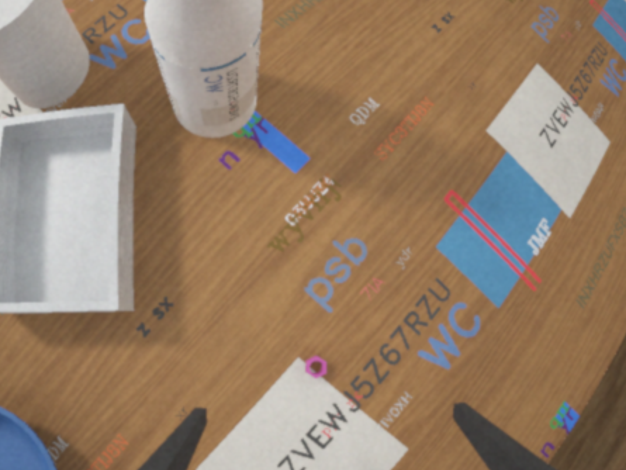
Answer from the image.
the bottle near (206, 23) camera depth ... 5.5 inches.
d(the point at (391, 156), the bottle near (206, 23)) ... 5.2 inches.
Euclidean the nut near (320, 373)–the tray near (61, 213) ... 6.1 inches.
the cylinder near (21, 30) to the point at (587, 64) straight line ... 14.3 inches.
